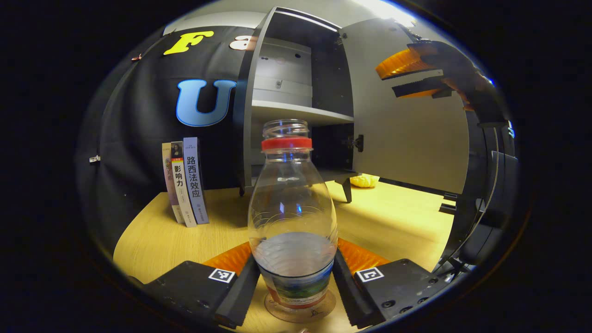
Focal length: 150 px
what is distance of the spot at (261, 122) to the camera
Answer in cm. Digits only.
52.3
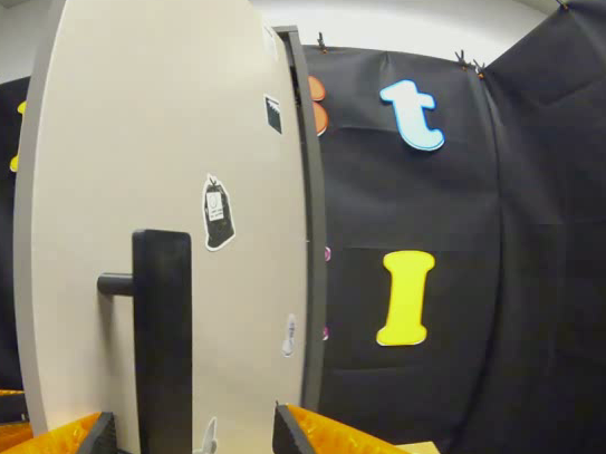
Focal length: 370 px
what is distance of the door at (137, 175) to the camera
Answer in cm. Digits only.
14.6
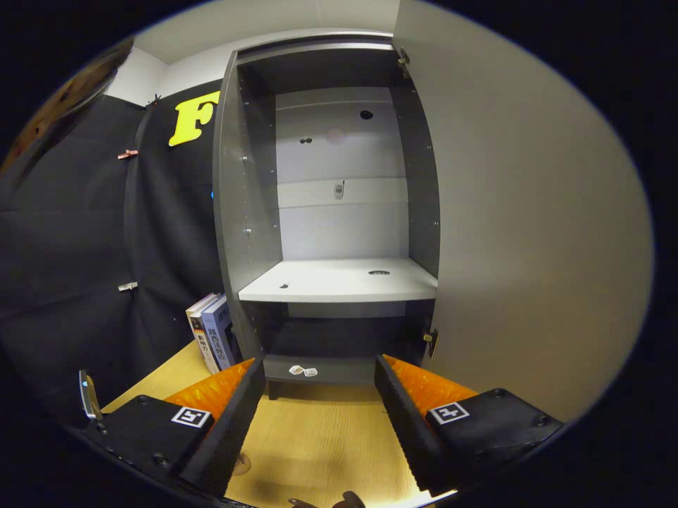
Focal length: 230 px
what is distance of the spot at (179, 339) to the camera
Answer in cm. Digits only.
76.1
